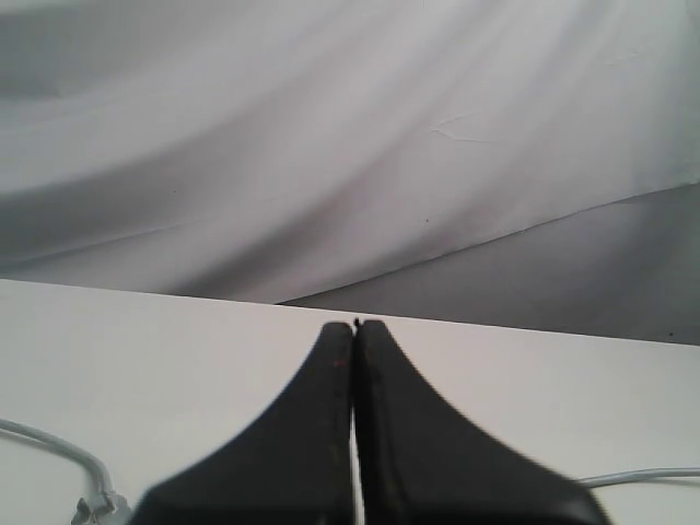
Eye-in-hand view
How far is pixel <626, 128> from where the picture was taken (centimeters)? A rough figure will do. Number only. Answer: 92
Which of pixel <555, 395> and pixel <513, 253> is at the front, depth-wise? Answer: pixel <555, 395>
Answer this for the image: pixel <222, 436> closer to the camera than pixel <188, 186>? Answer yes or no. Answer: Yes.
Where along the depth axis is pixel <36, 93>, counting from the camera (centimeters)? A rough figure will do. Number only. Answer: 85
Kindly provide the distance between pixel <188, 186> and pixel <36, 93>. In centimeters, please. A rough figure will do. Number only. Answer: 26
